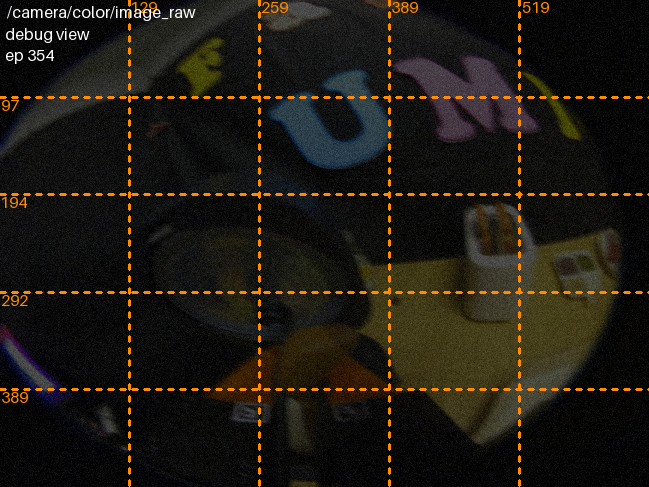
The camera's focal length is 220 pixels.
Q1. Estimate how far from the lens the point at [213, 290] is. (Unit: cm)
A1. About 17.6 cm

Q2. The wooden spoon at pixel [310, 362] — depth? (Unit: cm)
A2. About 8.0 cm

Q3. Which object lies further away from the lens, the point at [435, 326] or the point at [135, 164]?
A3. The point at [135, 164]

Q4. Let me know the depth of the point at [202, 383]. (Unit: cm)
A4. About 61.8 cm

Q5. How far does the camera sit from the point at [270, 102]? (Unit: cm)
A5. About 53.4 cm

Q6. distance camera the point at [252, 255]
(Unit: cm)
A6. About 14.9 cm

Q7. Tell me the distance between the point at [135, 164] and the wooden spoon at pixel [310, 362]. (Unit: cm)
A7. About 99.1 cm

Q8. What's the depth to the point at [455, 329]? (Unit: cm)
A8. About 35.2 cm

